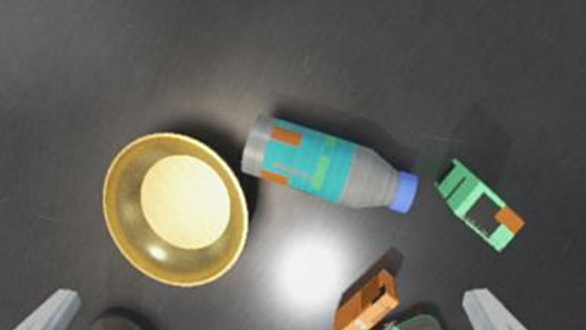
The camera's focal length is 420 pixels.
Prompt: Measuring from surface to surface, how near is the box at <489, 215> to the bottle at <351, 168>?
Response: 21 millimeters

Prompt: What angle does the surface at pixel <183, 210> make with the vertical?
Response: 90 deg

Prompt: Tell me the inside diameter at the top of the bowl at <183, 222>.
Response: 131 millimeters

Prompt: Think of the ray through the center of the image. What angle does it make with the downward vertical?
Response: 15 deg

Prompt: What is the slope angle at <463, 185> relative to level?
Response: 90 deg

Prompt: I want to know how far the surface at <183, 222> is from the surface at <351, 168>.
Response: 168 millimeters

